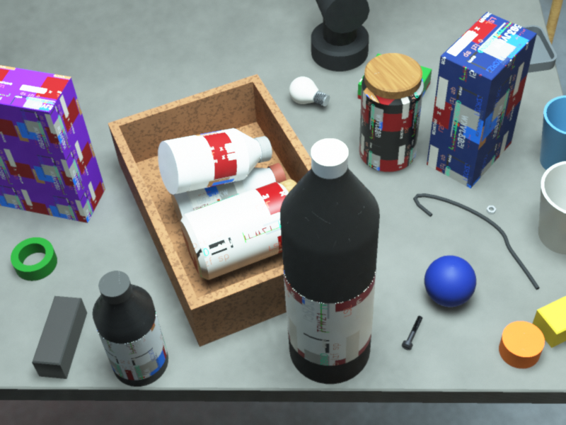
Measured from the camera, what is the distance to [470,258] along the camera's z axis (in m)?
1.012

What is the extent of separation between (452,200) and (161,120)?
1.227 ft

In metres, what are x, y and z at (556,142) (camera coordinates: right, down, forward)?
(0.327, -0.084, 1.038)

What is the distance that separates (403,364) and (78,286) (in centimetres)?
38.3

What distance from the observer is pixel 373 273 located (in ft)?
2.632

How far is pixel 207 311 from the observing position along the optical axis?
2.982 feet

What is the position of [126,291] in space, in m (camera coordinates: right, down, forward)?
(-0.148, 0.075, 0.824)

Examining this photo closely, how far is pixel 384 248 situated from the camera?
1.026 metres

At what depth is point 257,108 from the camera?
3.712 ft

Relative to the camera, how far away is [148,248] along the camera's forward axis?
1041mm

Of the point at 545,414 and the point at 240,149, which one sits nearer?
the point at 240,149

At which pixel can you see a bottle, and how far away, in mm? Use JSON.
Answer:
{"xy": [129, 331], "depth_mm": 844}

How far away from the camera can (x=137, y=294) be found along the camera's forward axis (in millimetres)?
849

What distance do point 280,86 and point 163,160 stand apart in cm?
28.2

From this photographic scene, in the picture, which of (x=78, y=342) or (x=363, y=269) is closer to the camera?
(x=363, y=269)

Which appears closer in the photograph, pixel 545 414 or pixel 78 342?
pixel 78 342

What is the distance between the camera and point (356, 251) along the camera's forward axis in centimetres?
74.5

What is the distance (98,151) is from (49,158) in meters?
0.163
